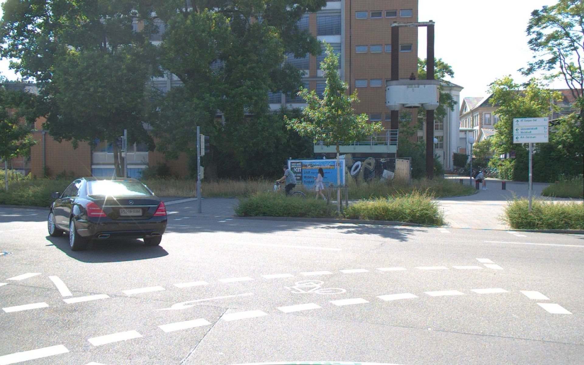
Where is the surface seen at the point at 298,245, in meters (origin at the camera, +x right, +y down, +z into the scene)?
(0.04, 1.44, 11.30)

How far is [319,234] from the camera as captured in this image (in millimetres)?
13676

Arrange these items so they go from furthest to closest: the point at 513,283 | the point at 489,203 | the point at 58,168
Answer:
the point at 58,168 > the point at 489,203 > the point at 513,283

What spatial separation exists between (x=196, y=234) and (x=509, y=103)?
1766 inches

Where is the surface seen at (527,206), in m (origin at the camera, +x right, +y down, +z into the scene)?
(7.44, 0.81, 15.83)

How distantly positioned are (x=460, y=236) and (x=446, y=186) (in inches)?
542

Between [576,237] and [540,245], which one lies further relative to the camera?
[576,237]

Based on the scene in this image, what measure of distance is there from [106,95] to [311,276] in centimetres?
2242

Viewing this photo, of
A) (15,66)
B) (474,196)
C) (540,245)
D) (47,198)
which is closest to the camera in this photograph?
(540,245)

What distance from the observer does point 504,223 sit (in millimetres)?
16270

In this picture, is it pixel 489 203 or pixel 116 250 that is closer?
pixel 116 250

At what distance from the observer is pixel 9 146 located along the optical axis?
25.1 m

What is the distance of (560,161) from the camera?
43981mm

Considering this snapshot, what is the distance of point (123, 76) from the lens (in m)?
27.4

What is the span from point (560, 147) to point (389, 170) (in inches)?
976

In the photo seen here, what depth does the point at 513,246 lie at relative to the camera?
1153 centimetres

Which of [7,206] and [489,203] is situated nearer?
[489,203]

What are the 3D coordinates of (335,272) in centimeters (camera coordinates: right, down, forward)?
(62, 145, 803)

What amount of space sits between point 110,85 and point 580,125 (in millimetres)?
39129

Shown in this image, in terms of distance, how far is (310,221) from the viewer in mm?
17262

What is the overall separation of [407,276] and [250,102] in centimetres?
2277

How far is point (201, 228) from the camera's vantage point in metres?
15.0

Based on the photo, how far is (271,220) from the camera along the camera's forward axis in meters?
17.8
